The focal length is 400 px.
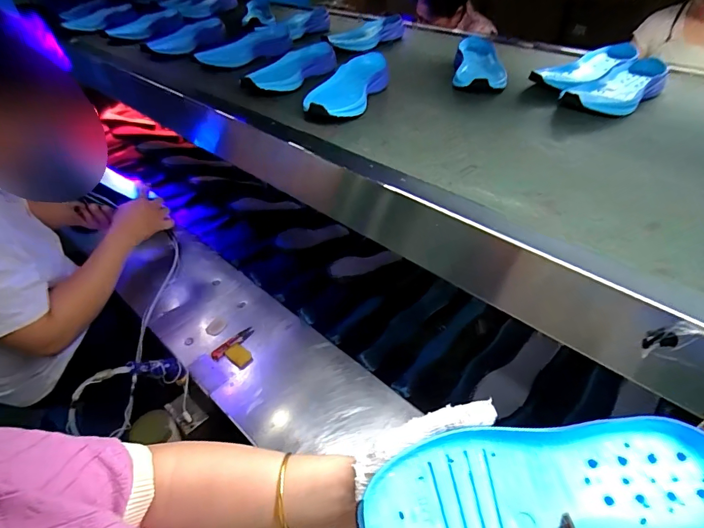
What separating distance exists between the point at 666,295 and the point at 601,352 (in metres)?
0.499

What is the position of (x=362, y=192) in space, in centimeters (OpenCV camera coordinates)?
(1.5, -9.6, 53.5)

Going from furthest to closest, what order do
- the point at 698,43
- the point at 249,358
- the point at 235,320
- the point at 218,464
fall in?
the point at 698,43
the point at 235,320
the point at 249,358
the point at 218,464

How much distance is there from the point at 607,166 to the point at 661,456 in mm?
394

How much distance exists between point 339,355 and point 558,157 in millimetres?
522

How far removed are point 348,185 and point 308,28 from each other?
0.833 meters

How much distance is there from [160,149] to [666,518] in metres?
1.596

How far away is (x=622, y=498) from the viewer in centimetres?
28.0

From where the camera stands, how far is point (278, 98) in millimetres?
749

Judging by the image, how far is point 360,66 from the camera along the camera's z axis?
775 millimetres

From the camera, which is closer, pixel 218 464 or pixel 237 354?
pixel 218 464

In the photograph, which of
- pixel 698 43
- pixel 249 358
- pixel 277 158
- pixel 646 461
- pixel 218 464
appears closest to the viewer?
pixel 646 461

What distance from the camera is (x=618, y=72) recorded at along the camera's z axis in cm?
76.1

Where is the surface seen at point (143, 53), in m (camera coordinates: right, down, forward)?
(-0.497, -0.503, 0.951)

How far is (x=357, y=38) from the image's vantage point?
1.018 metres

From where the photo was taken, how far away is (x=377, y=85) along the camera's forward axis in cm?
75.3

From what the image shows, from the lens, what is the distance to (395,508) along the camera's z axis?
0.279 meters

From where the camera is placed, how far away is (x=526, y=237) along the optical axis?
1.355 feet

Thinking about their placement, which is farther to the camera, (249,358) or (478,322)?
(478,322)

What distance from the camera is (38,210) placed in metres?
0.944

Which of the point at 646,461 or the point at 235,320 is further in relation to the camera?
the point at 235,320

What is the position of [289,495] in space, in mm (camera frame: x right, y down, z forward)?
(-52, 191, 328)

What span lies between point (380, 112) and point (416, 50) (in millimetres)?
429
